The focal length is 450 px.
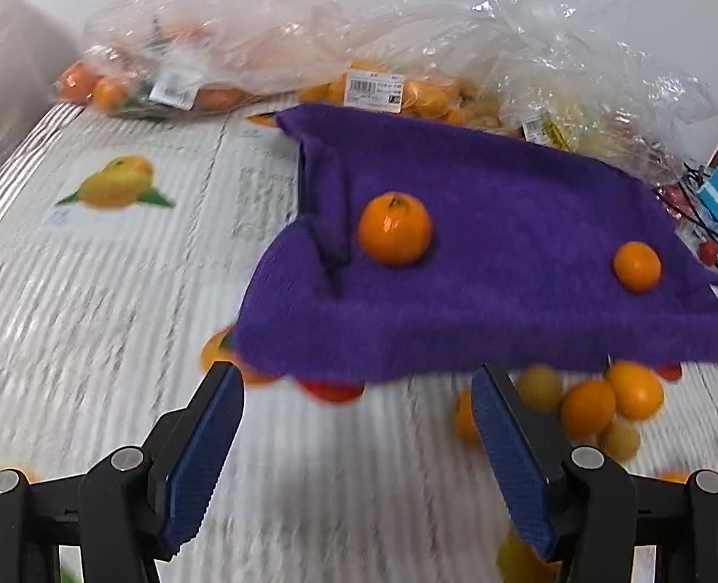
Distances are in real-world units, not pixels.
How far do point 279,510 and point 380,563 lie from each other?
47 millimetres

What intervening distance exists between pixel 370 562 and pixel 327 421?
6.9cm

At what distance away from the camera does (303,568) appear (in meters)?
0.15

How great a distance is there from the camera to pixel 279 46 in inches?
11.23

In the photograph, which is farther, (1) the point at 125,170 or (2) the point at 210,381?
(1) the point at 125,170

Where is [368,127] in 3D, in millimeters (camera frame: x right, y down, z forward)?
(8, -129, 337)

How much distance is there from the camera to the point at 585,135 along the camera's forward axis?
0.38 metres

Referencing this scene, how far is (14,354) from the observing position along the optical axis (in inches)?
7.05

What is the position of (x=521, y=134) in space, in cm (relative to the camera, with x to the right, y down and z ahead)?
(15.9, -15.1, 39.7)

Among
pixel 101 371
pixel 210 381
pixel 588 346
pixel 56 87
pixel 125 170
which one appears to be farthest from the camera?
pixel 56 87

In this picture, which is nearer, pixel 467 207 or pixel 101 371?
pixel 101 371

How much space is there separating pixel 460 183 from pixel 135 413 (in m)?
0.29

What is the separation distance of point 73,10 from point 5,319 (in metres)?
0.41

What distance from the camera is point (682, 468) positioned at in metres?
0.21

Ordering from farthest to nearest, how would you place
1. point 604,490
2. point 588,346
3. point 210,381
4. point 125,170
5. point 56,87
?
point 56,87
point 125,170
point 588,346
point 210,381
point 604,490

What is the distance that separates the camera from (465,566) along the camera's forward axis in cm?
16.4

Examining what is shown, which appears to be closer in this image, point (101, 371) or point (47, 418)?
point (47, 418)

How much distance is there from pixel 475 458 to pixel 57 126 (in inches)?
15.94

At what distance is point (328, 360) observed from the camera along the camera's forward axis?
208mm

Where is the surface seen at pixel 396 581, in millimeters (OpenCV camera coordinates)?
(15, 120, 156)

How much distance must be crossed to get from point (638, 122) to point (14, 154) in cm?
56.4

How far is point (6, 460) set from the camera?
14.5 cm

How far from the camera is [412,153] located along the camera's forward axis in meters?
0.35
